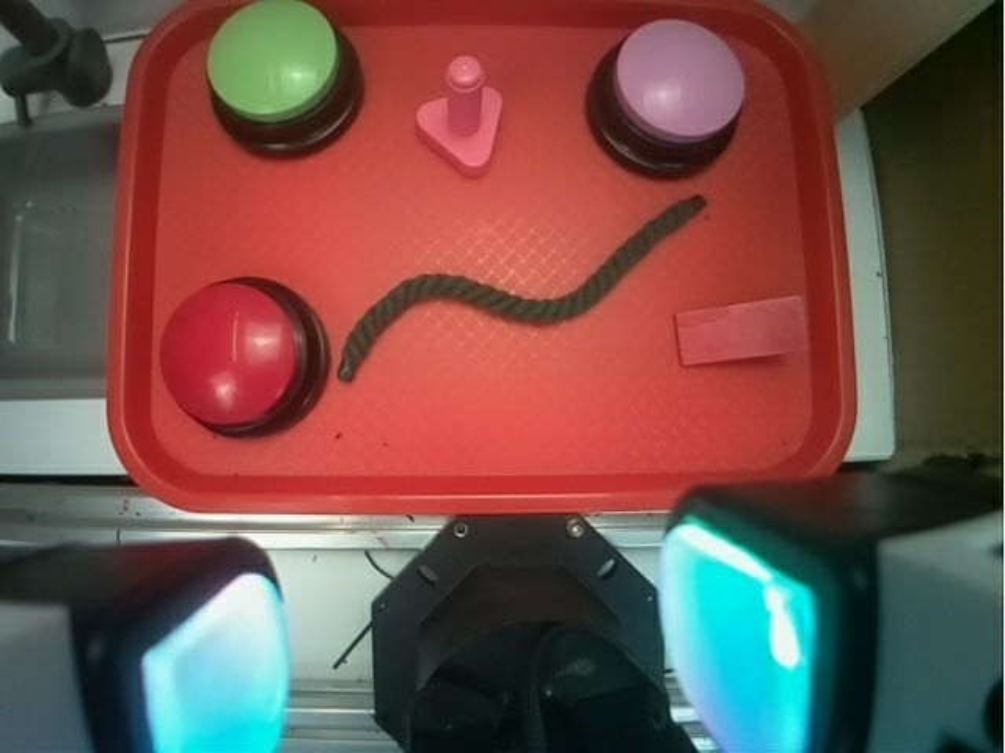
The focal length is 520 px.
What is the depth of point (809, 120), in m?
0.291
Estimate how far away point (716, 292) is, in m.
0.294
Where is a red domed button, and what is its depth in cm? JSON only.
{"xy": [237, 353], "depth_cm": 24.3}
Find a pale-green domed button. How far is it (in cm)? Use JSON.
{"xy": [275, 63], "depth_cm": 25.6}
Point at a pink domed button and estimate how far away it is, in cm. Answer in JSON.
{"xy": [674, 79], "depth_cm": 26.4}
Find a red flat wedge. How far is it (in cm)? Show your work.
Position in the image: (741, 330)
Opposite edges: (677, 341), (806, 322)
Span in pixels = √((806 − 677)² + (341 − 322)²) = 130 px
Actual span ≈ 7.0 cm
Distance = focal length × actual span / span in pixels = 520 × 7.0 / 130 = 28.0 cm
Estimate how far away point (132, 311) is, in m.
0.271
